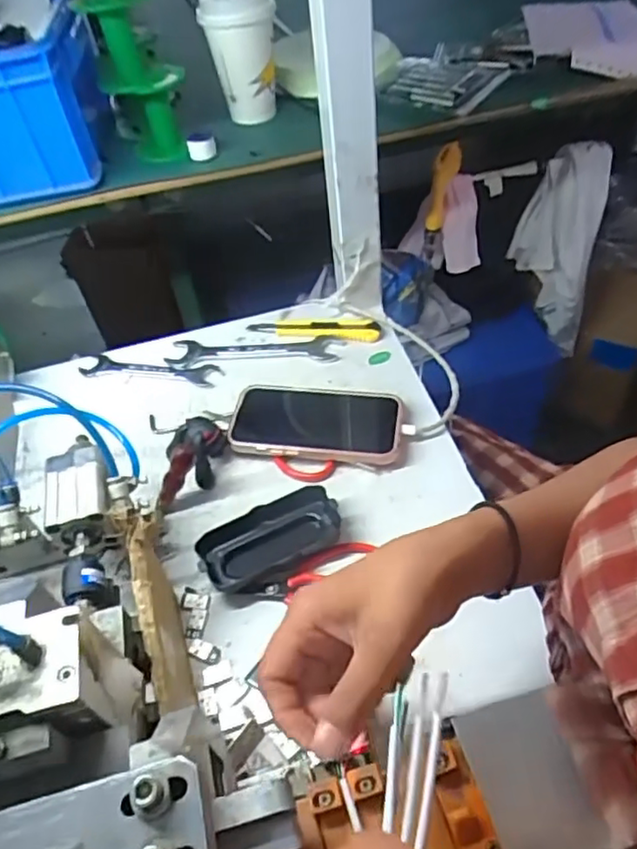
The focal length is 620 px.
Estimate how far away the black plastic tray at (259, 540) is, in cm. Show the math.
Opposite edges: (207, 577), (338, 509)
True size across the view ≈ 11.5 cm
Size in the image = sqrt((338 - 207)^2 + (577 - 509)^2) = 148 px
Depth = focal length * true size / size in the image = 620 * 11.5 / 148 = 48.2 cm
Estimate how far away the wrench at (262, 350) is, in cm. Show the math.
Opposite edges: (164, 358), (337, 357)
True size across the view ≈ 17.9 cm
Size in the image = sqrt((337 - 164)^2 + (358 - 357)^2) = 173 px
Depth = focal length * true size / size in the image = 620 * 17.9 / 173 = 64.2 cm
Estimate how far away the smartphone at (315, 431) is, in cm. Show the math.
Opposite edges: (231, 418), (401, 433)
True size across the view ≈ 15.3 cm
Size in the image = sqrt((401 - 231)^2 + (433 - 418)^2) = 171 px
Depth = focal length * true size / size in the image = 620 * 15.3 / 171 = 55.5 cm
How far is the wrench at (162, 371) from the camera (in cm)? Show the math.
Opposite edges: (94, 363), (223, 375)
True size across the view ≈ 13.4 cm
Size in the image = sqrt((223 - 94)^2 + (375 - 363)^2) = 130 px
Depth = focal length * true size / size in the image = 620 * 13.4 / 130 = 63.9 cm
